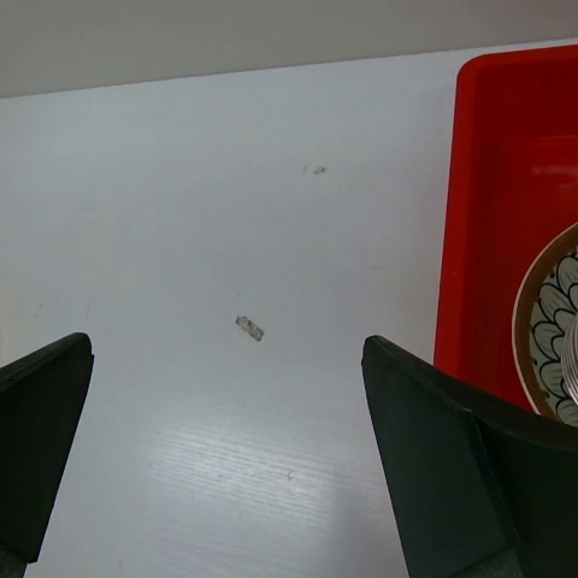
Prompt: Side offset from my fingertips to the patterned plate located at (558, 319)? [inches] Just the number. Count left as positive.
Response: -8.1

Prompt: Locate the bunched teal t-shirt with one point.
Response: not in the image

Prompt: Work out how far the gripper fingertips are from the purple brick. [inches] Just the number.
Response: no purple brick in this image

